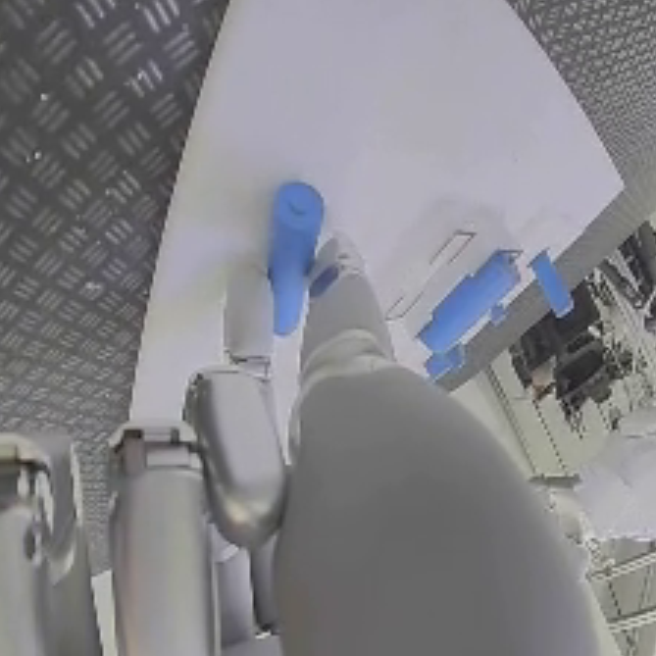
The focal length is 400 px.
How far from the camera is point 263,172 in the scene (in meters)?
0.106

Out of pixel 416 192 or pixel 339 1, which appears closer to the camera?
pixel 339 1

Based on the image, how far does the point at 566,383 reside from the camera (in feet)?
6.071

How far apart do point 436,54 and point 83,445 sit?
19.1 cm

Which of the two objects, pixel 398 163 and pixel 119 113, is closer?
pixel 119 113

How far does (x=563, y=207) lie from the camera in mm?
258

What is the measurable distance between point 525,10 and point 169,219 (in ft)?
0.406

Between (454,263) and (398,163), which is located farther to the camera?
(454,263)

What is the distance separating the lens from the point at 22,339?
9.9cm

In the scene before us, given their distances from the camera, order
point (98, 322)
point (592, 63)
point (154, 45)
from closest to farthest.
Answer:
1. point (154, 45)
2. point (98, 322)
3. point (592, 63)

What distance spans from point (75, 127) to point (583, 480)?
454 mm

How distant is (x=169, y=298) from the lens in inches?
4.76

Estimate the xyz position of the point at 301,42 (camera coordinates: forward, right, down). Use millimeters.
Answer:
(83, -6, -53)

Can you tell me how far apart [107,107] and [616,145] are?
302 mm

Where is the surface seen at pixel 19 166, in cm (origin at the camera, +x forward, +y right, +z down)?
(6.7, -6.5, -3.0)

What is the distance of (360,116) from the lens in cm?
10.9

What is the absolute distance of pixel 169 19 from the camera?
0.067m

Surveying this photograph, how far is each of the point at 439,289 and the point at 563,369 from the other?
2.048m

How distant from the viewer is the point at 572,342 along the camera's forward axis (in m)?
1.752

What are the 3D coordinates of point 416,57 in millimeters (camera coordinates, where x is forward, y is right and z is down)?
(102, 25, -62)

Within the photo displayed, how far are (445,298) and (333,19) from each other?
152mm

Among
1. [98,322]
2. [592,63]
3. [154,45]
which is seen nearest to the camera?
[154,45]

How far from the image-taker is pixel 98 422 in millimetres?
156
